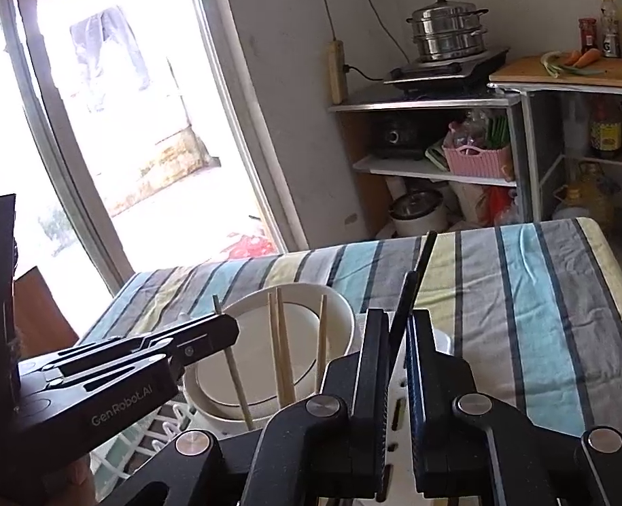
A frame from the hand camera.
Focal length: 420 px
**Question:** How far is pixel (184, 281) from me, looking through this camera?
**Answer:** 65.0 centimeters

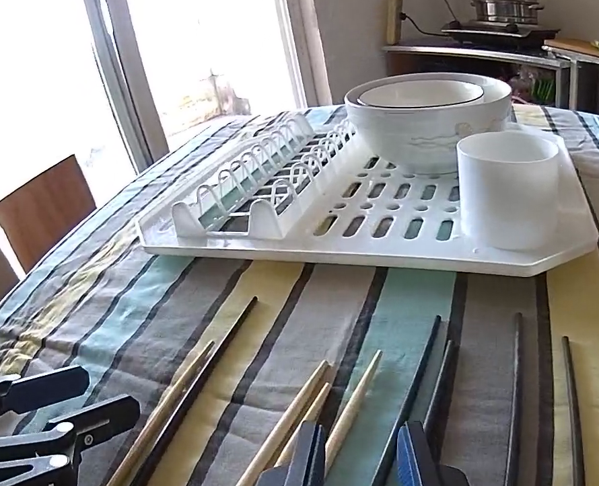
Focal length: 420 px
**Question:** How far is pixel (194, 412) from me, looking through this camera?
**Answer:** 20.5 centimeters

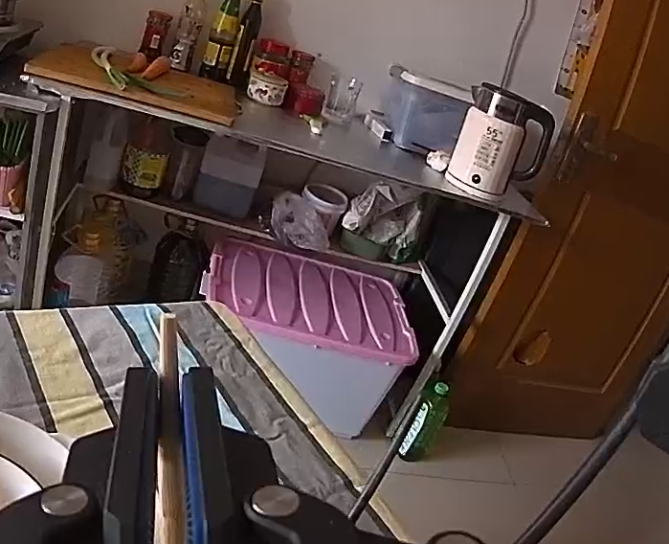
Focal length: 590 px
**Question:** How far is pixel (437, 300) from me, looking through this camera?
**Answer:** 156.1 centimeters

